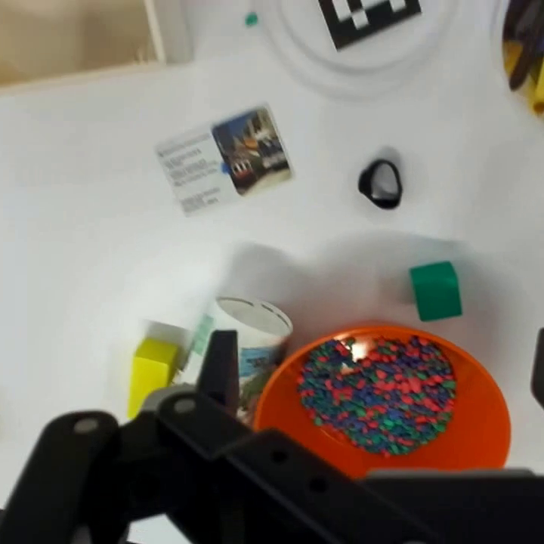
Q: Can you estimate how wide the green block at <434, 276> actually is?
A: 0.030 m
